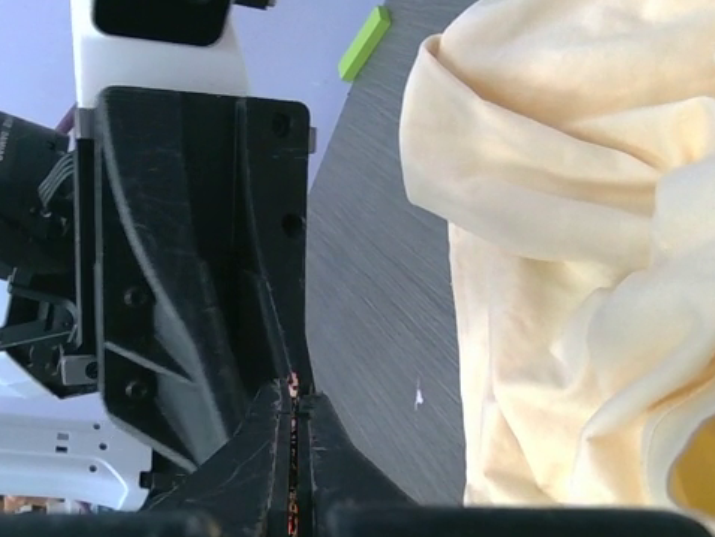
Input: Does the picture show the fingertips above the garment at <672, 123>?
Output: No.
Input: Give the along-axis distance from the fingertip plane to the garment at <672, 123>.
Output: 15.1 cm.
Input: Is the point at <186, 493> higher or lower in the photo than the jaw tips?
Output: Lower.
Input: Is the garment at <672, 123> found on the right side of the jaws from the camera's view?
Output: Yes.
